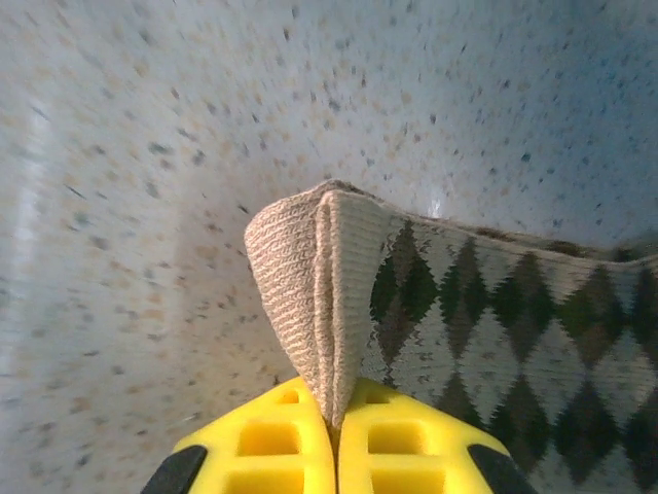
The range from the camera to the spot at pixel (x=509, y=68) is 5.8 in.
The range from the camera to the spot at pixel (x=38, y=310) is 3.9 in.
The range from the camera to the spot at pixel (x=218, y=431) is 2.6 in.
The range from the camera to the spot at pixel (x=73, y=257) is 4.0 in.
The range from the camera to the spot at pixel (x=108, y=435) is 4.0 in.
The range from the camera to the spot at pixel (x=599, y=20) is 6.5 in.
